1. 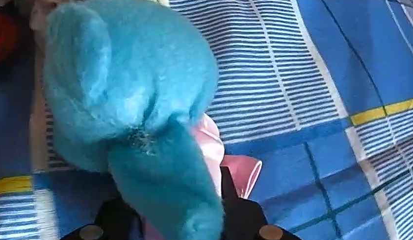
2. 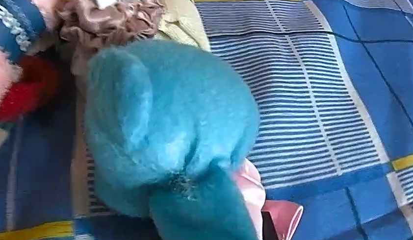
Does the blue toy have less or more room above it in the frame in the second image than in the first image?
more
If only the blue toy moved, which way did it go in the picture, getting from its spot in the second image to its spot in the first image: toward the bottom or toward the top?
toward the top
